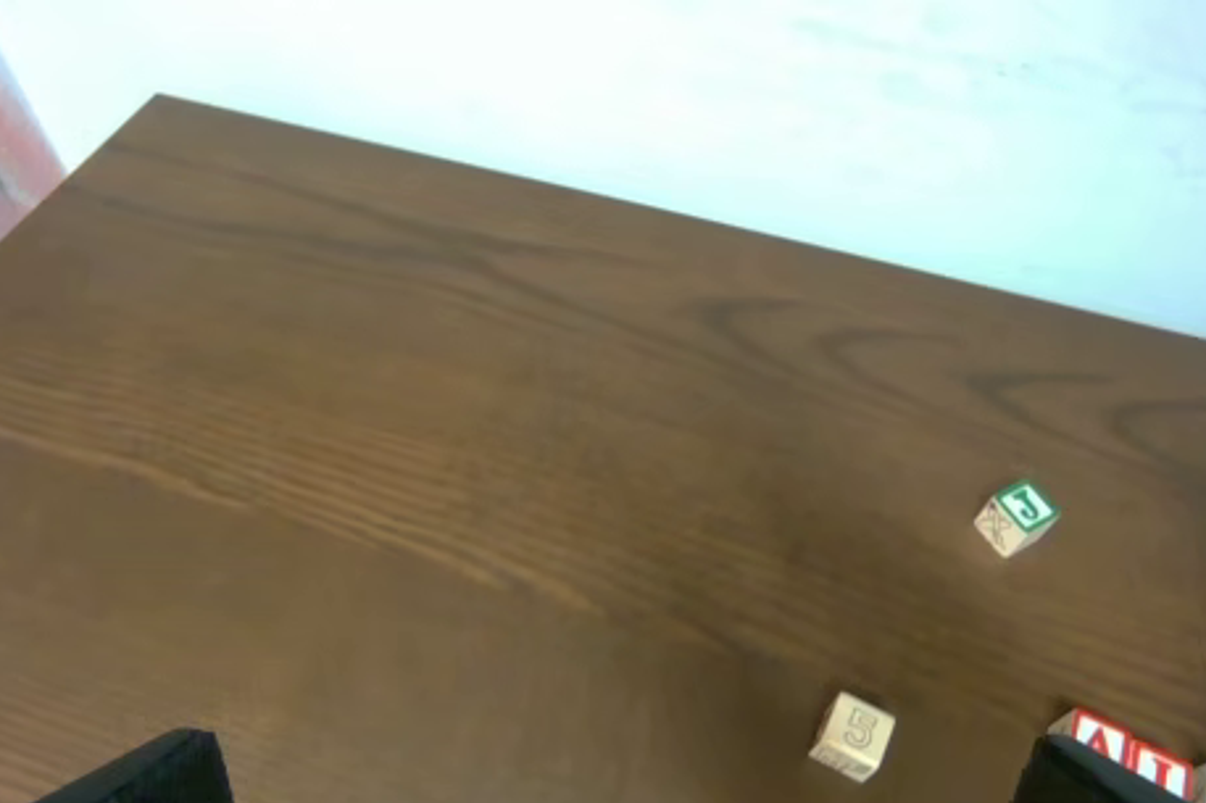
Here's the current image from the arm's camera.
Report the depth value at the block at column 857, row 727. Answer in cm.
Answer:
Roughly 42.7 centimeters.
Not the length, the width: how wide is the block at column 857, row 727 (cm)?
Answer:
Roughly 3.3 centimeters.
